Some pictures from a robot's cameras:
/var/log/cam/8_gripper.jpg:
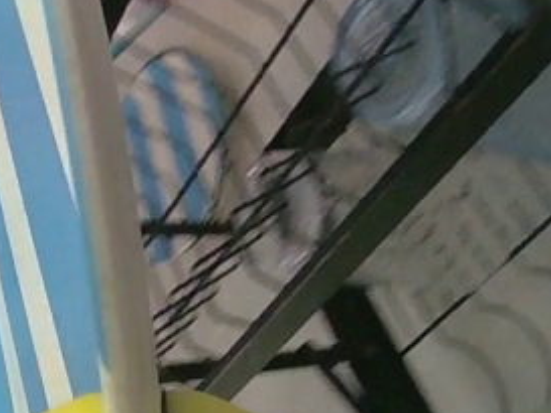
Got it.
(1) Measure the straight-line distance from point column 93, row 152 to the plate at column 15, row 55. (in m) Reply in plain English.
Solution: About 0.057 metres apart.
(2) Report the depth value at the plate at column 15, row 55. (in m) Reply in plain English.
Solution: I'd say 0.115 metres.
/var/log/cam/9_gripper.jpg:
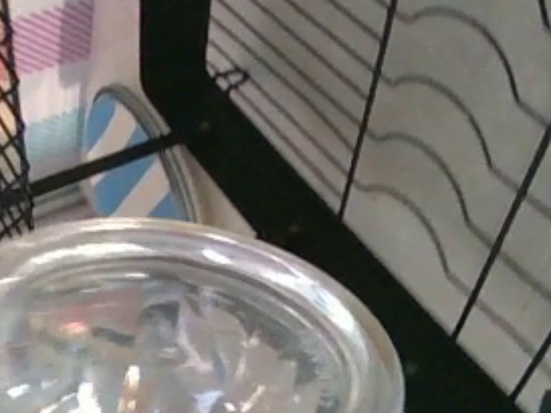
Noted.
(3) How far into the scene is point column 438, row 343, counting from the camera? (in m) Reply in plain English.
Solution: It's roughly 0.411 metres from the lens.
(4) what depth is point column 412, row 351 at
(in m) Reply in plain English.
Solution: It's about 0.407 metres away.
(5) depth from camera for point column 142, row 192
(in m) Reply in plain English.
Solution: Looks like 0.707 metres.
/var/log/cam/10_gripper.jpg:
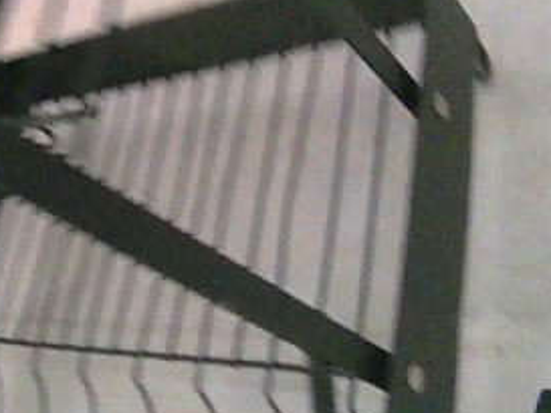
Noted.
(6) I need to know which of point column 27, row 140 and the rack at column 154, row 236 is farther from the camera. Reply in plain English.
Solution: Looks like the rack at column 154, row 236.
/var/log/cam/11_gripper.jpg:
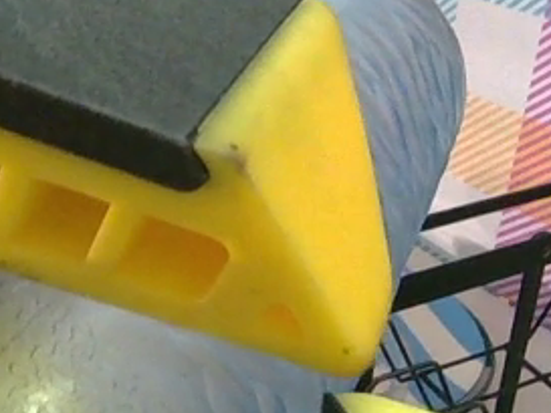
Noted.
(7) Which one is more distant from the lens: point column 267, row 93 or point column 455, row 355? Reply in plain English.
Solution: That would be point column 455, row 355.
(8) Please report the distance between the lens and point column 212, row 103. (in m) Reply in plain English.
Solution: 0.073 metres, roughly.
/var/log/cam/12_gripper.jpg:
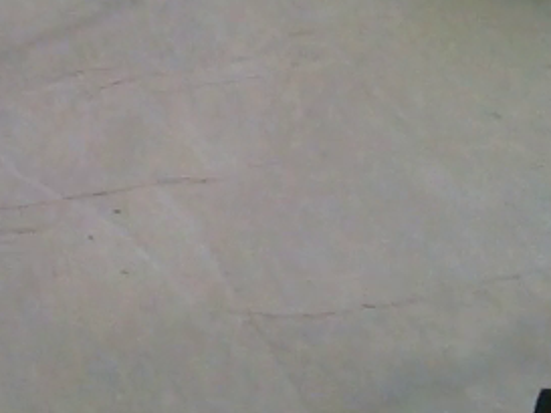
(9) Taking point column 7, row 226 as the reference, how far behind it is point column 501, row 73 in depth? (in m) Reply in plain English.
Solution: 0.027 metres, approximately.
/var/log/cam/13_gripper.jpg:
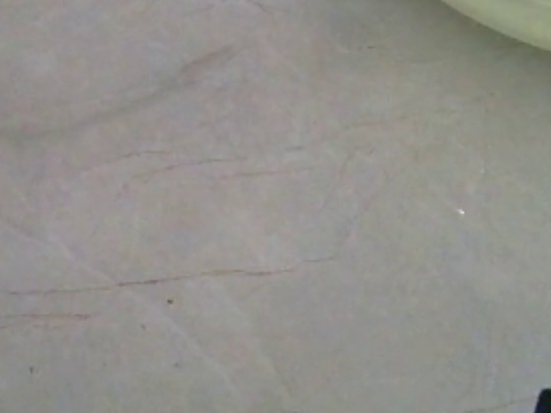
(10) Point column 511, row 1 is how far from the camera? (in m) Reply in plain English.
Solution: Somewhere near 0.181 metres.
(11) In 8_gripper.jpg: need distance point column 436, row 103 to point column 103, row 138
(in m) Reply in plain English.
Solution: Best guess: 0.289 metres.
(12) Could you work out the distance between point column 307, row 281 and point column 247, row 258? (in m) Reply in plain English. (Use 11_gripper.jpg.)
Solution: My estimate is 0.007 metres.
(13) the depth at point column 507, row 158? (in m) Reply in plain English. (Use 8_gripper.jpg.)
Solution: Close to 0.500 metres.
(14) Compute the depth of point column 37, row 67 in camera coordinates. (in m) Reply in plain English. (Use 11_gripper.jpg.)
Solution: Close to 0.065 metres.
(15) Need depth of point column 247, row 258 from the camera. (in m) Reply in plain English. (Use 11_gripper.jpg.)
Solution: Maybe 0.074 metres.
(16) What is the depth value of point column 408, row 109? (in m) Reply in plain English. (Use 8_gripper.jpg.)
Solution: Close to 0.350 metres.
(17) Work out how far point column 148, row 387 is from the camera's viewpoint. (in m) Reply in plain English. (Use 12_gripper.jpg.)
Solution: I'd estimate 0.153 metres.
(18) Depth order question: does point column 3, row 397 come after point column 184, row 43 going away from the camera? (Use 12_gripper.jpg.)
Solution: no
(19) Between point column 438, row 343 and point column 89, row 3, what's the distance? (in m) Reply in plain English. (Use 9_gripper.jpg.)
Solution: I'd say 0.507 metres.
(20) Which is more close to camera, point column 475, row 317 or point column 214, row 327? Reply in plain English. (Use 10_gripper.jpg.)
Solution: Looks like point column 475, row 317.
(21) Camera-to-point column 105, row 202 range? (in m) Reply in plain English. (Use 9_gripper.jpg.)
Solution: Somewhere near 0.799 metres.
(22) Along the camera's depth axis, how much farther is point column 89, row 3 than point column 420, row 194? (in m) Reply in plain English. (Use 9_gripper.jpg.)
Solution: 0.339 metres, approximately.
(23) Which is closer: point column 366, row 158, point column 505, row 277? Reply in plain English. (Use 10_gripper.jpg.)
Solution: Point column 505, row 277 is closer.
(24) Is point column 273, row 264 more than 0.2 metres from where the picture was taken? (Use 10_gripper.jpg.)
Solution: yes
